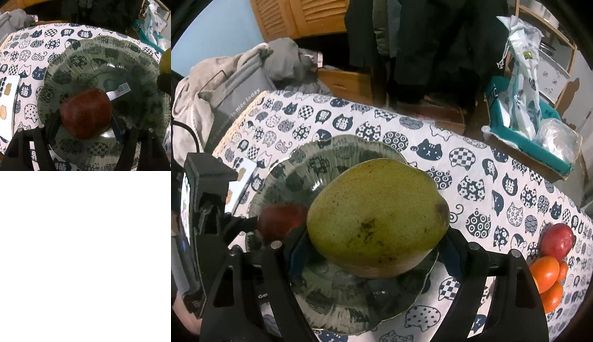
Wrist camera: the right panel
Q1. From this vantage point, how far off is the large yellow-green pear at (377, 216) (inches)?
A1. That's 2.7 in.

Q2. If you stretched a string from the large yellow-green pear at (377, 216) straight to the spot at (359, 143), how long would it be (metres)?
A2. Approximately 0.179 m.

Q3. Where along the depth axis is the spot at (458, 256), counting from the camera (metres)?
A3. About 0.066 m.

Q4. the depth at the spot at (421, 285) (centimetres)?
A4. 14.3 cm, roughly.

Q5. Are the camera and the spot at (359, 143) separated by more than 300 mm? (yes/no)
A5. no

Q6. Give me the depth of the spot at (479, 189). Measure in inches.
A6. Maybe 7.3 in.

